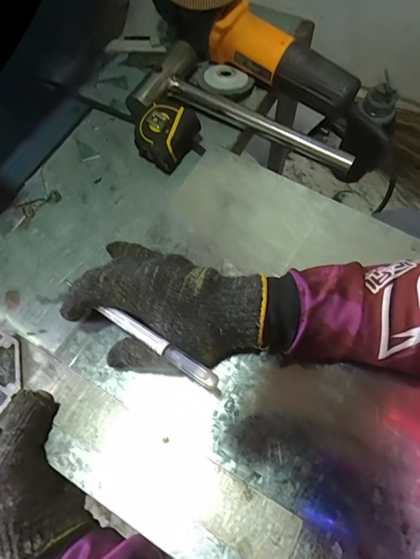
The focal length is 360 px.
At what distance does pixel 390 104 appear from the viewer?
0.806m

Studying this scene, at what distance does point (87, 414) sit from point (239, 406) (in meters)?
0.131

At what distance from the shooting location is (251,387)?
32.3cm

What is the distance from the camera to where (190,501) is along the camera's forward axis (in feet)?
0.937

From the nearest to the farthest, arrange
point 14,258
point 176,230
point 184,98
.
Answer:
point 176,230
point 14,258
point 184,98

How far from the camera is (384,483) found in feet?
0.974

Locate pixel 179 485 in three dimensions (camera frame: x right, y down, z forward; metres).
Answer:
(-0.025, 0.164, 0.290)

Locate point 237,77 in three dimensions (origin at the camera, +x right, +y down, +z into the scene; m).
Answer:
(0.037, -0.272, 0.491)

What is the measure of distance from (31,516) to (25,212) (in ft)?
1.069

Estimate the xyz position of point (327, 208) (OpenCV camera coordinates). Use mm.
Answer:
(127, -76, 394)

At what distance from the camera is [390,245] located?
0.387m

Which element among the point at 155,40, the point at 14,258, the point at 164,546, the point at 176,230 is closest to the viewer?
the point at 164,546

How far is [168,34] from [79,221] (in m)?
0.333

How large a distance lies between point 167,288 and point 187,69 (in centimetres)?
36.9

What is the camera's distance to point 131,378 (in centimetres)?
32.5

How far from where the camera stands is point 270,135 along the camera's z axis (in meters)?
0.465

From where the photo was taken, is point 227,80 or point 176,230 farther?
point 227,80

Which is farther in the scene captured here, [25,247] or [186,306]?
[25,247]

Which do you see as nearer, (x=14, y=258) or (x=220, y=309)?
(x=220, y=309)

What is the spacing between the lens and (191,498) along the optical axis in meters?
0.287

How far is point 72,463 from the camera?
0.967ft

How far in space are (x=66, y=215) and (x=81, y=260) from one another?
66 millimetres

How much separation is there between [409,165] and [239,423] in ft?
3.179
